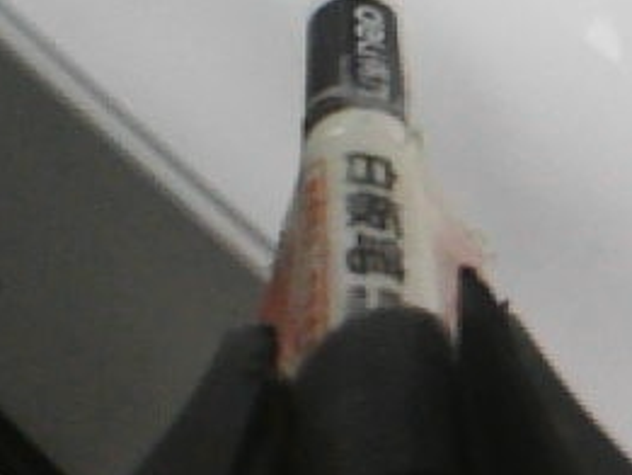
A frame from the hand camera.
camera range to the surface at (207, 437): 9 cm
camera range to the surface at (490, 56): 32 cm
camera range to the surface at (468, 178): 35 cm
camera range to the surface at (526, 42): 31 cm
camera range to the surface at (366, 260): 13 cm
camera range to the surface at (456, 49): 33 cm
